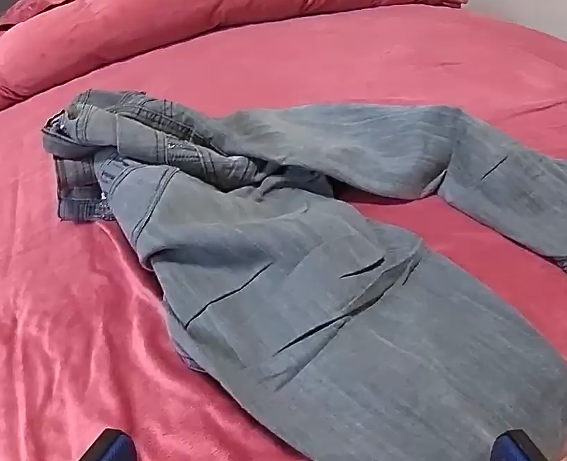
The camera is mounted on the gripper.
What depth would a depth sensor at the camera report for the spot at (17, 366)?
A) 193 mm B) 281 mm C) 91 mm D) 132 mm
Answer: B
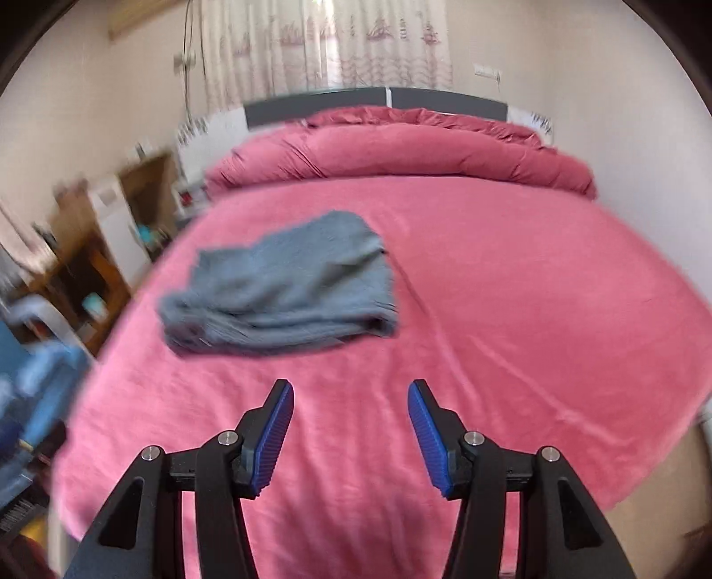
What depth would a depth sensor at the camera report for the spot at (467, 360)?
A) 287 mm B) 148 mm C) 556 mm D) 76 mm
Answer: A
